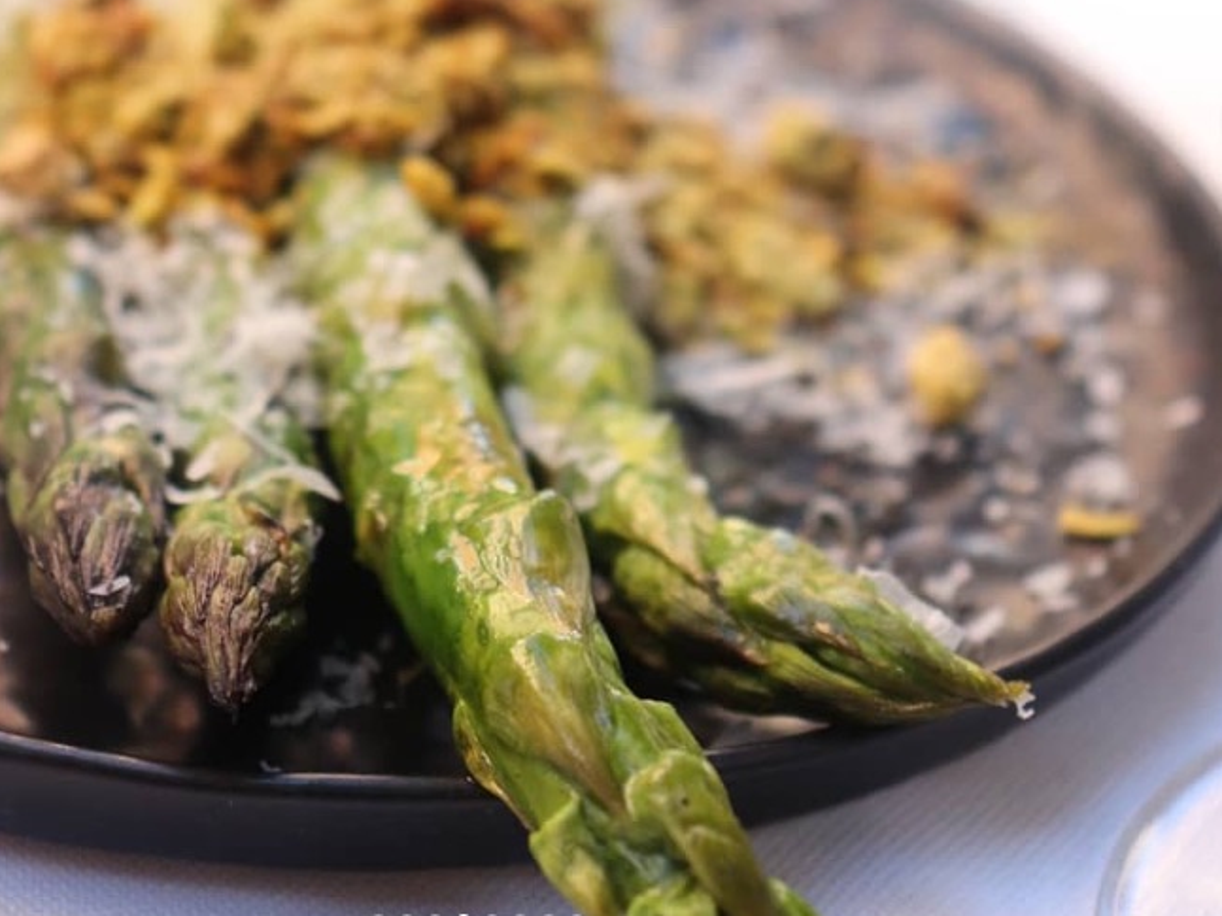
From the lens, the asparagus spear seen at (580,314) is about 35.9 centimeters away.
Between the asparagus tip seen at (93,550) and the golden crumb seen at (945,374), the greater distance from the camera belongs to the golden crumb.
